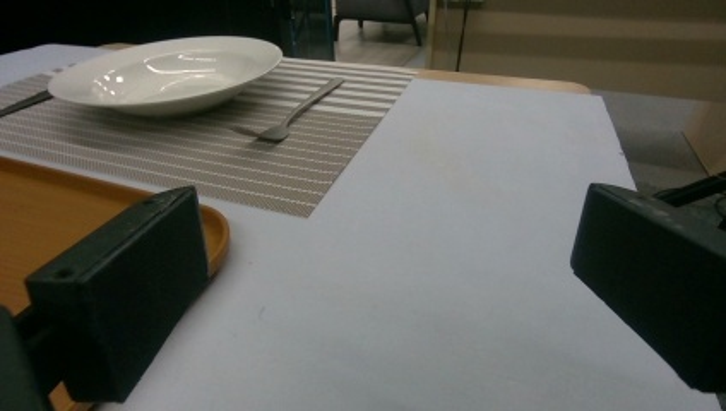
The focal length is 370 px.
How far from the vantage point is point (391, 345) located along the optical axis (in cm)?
15.7

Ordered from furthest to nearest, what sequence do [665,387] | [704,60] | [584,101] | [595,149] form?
[704,60] → [584,101] → [595,149] → [665,387]

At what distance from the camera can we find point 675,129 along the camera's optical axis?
1843 millimetres

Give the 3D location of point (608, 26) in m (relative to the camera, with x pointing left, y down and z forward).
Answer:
(-0.841, -0.610, 1.261)

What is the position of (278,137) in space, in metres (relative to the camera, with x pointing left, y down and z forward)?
(0.070, -0.056, 0.309)

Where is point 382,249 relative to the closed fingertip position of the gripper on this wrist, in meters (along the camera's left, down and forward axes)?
(-0.002, 0.018, 0.092)

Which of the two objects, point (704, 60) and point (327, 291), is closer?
point (327, 291)

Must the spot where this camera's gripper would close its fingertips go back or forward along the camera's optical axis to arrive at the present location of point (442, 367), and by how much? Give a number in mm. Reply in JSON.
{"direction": "forward", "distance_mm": 36}

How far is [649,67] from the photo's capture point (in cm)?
128.9

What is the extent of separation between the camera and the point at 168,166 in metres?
0.279

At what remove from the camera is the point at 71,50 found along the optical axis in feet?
1.847

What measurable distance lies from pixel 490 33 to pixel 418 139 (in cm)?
128.6

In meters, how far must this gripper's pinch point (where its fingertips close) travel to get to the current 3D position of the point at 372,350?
0.070

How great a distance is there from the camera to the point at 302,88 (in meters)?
0.406

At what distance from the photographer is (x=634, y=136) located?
181.0cm

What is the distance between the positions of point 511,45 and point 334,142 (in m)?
1.327

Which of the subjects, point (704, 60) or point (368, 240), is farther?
point (704, 60)

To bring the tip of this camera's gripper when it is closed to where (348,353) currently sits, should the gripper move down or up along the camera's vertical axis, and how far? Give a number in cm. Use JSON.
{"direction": "down", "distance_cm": 5.5}

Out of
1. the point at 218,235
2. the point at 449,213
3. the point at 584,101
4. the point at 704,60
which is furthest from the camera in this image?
the point at 704,60

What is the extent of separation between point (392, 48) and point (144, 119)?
9.956 ft

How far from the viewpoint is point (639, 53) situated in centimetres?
127.6

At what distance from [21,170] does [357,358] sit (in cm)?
27.8

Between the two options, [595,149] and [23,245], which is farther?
[595,149]

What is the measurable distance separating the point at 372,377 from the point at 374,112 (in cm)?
25.8

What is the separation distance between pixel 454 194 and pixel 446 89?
0.193 meters

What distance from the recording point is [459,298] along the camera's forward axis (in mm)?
176

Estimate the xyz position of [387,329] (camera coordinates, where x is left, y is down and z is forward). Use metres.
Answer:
(-0.011, 0.055, 0.164)
